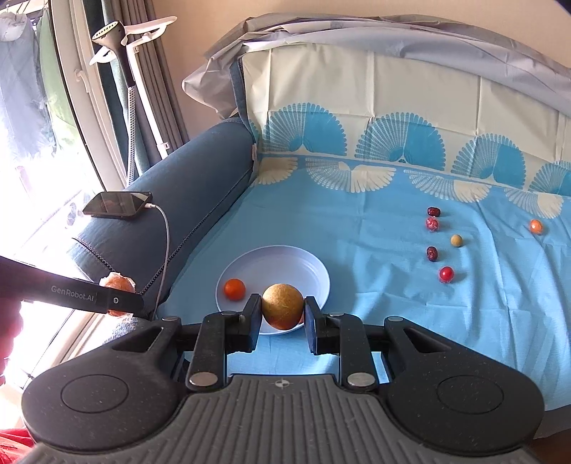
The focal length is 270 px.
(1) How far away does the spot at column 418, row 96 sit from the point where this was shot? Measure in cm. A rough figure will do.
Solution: About 59cm
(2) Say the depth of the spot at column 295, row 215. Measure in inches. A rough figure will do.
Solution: About 25in
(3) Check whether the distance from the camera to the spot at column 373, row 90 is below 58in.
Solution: Yes
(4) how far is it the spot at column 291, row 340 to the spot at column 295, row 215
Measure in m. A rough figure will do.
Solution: About 0.33m
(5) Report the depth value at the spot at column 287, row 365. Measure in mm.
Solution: About 360mm
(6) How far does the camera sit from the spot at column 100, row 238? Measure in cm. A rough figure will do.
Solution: About 40cm
